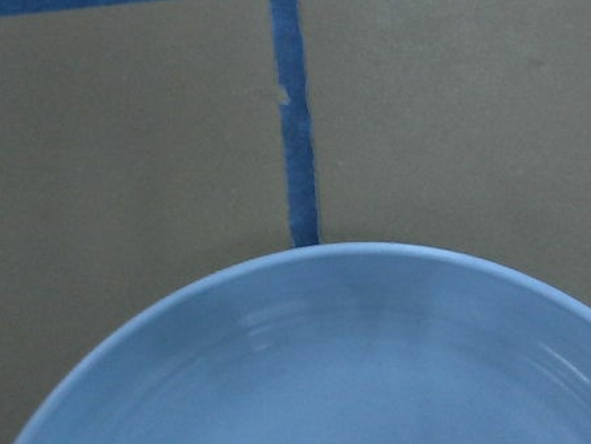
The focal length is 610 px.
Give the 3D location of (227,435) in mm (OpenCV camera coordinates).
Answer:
(-19, 60, 172)

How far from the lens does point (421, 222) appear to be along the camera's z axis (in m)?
0.186

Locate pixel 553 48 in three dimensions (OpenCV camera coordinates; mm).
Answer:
(83, -56, 197)

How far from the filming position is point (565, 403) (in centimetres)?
16.5

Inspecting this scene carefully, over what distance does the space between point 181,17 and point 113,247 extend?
0.260 feet

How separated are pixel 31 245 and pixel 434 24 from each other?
14.6cm

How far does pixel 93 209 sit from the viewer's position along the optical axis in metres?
0.193

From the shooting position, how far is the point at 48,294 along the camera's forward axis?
188 mm

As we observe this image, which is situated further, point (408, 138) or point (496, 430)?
point (408, 138)

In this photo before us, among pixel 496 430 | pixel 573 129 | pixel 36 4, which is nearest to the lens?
pixel 496 430

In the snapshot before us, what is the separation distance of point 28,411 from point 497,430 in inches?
5.30

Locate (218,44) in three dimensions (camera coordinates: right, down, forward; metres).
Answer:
(-0.025, -0.058, 0.204)

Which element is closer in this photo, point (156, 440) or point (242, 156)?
point (156, 440)

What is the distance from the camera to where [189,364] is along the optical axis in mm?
170

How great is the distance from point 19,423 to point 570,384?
15.6 cm

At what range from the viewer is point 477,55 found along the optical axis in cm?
19.8

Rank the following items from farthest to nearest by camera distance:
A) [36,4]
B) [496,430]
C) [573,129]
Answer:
[36,4] > [573,129] > [496,430]

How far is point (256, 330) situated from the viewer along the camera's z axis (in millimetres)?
172

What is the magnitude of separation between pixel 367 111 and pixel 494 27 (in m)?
0.051

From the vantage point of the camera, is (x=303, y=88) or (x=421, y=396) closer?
(x=421, y=396)

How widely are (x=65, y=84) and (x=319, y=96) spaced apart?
82 mm

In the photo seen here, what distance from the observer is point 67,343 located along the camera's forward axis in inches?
7.24

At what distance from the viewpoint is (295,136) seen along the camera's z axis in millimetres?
195
